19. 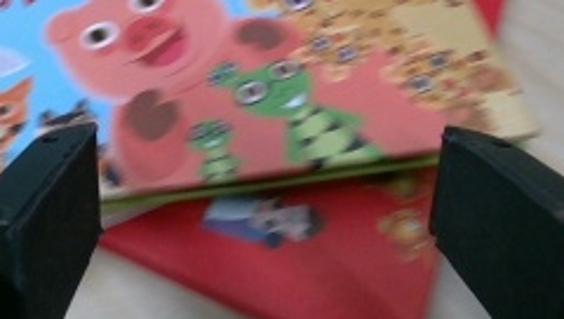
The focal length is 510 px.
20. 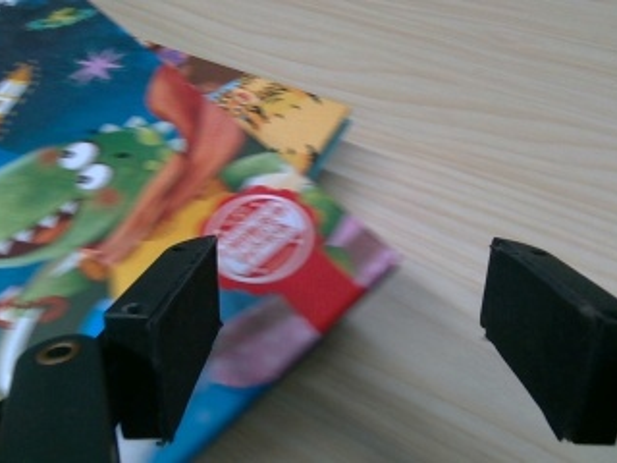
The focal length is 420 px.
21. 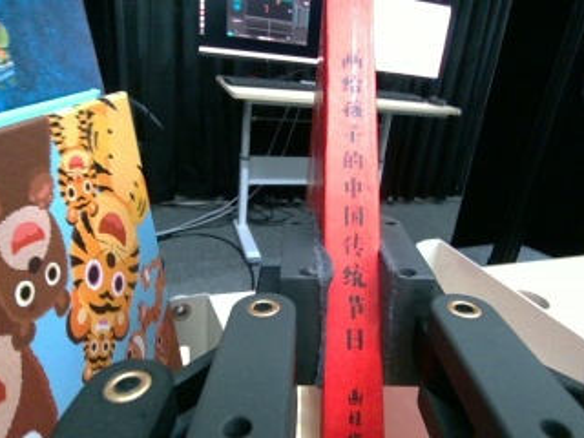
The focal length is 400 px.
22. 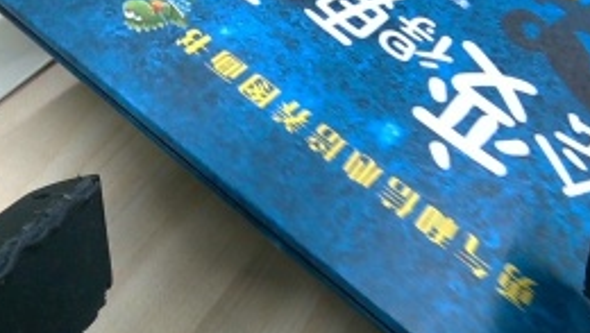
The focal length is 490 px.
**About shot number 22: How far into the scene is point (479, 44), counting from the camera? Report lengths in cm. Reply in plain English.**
About 13.4 cm.

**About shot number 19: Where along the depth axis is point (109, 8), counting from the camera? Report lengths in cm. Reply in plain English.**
That's 14.3 cm.

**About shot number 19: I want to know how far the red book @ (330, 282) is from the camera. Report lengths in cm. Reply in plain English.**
That's 12.9 cm.

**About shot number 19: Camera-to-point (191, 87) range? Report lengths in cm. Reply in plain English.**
Maybe 12.3 cm.

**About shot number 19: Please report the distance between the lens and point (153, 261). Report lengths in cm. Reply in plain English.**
Point (153, 261) sits about 13.1 cm away.

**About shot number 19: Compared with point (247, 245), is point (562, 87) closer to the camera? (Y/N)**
N.

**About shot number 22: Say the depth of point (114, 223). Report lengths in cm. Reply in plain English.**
That's 13.5 cm.

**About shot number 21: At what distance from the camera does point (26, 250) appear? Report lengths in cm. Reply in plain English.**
Depth: 8.8 cm.

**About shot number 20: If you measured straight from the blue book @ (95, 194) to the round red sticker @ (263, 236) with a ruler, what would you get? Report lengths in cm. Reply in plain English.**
Close to 5.3 cm.

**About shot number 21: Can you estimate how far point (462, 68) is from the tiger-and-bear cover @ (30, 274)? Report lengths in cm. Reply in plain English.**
About 271.6 cm, straight-line.

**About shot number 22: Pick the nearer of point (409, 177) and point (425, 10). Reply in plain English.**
Point (409, 177), by the look of it.

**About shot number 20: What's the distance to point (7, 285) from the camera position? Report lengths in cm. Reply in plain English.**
The depth is 10.0 cm.

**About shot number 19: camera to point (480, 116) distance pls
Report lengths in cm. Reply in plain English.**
The depth is 12.8 cm.

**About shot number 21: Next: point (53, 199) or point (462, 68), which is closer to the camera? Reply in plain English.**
Point (53, 199) is nearer the lens.

